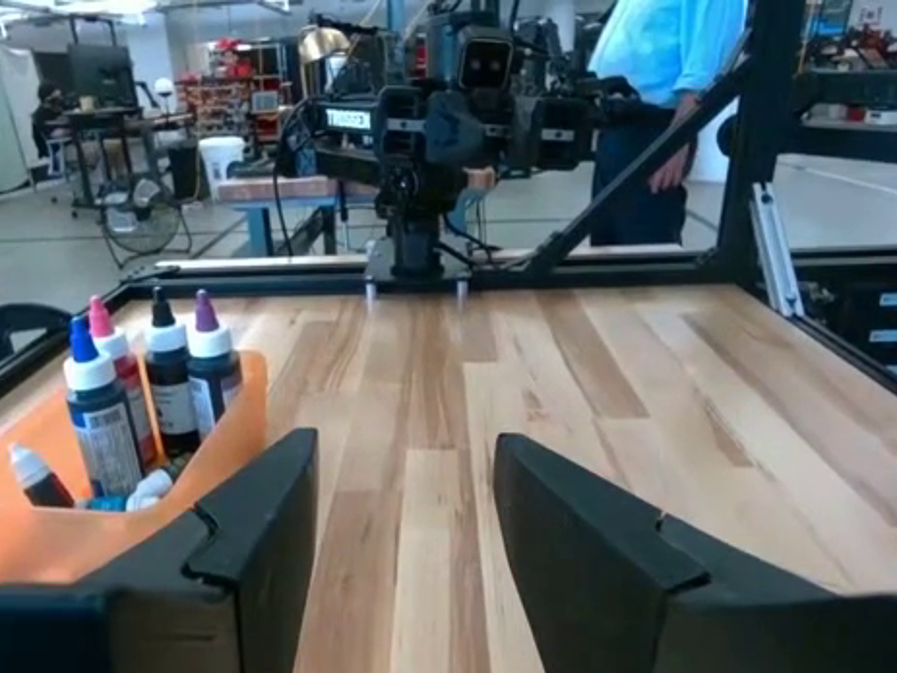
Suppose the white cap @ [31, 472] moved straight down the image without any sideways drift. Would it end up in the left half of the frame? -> Yes
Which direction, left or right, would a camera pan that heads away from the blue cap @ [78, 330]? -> Right
